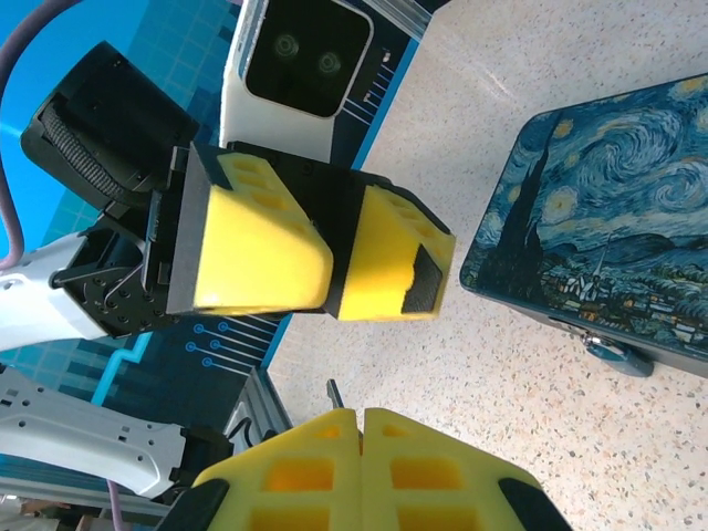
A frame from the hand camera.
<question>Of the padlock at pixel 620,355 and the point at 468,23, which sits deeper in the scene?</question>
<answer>the point at 468,23</answer>
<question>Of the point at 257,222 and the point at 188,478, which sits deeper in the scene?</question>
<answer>the point at 188,478</answer>
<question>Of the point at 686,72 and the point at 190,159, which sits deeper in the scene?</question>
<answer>the point at 686,72</answer>
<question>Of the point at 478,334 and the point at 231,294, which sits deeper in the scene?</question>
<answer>the point at 478,334</answer>
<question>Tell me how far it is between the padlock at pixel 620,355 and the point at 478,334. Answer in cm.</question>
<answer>14.0 cm</answer>
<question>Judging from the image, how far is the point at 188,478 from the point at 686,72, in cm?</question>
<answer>55.7 cm</answer>
